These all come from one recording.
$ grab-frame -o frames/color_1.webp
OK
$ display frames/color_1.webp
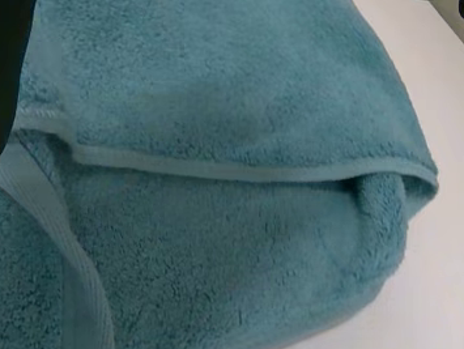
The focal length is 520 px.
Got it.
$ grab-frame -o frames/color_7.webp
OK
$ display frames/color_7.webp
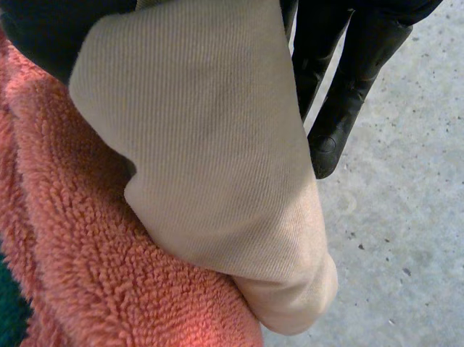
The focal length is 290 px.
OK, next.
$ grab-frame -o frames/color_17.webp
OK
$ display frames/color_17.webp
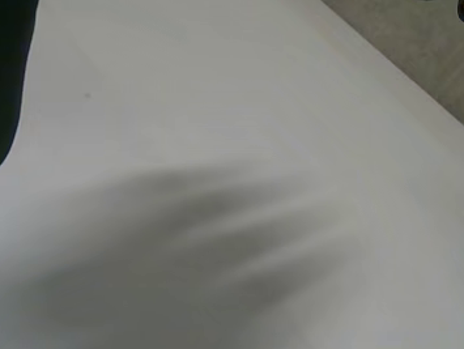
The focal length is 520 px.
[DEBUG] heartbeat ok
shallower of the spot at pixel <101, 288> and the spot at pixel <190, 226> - the spot at pixel <101, 288>
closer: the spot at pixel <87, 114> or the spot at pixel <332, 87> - the spot at pixel <87, 114>
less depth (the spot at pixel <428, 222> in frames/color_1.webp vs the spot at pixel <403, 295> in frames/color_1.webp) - the spot at pixel <403, 295> in frames/color_1.webp
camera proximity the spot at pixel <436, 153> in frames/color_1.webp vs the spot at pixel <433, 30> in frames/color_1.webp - the spot at pixel <436, 153> in frames/color_1.webp
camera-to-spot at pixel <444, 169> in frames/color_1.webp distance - 39cm
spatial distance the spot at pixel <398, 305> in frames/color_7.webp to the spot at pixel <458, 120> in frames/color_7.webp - 30cm
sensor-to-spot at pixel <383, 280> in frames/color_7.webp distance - 45cm
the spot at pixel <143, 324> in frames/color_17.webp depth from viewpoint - 19cm
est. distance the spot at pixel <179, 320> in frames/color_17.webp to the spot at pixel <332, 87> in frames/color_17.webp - 33cm
